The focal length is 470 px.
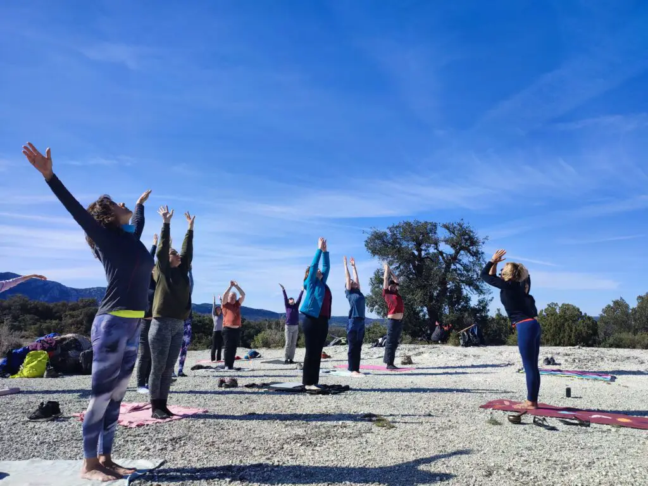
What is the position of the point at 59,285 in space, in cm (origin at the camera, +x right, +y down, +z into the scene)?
(-3618, 575, 6400)

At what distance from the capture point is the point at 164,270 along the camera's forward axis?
17.0 ft

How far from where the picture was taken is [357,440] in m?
4.32

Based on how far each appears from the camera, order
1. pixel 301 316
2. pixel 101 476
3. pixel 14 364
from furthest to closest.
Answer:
pixel 14 364
pixel 301 316
pixel 101 476

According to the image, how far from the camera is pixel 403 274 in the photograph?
76.7 feet

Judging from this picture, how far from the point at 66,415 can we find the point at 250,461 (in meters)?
3.01

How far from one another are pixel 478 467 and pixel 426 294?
19264 millimetres

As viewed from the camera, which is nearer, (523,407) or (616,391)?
(523,407)

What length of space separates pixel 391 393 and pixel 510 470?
3.83 meters

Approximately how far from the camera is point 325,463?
364 centimetres

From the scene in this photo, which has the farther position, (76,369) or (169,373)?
(76,369)

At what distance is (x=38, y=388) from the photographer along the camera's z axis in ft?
26.1

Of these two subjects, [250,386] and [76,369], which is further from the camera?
[76,369]

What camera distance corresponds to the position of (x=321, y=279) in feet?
22.5

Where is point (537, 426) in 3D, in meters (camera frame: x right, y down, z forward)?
(2.23, 1.91, 4.88)

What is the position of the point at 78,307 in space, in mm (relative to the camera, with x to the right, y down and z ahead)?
(-14641, 3835, 27969)

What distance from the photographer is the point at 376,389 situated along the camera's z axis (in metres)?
7.72

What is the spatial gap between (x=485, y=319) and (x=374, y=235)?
22.2 feet

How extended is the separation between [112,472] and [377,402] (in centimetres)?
387

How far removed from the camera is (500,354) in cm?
1440

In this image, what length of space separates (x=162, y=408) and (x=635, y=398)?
6.73m

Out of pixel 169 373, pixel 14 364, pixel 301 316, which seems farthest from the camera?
pixel 14 364

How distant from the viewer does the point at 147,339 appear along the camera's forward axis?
22.1ft
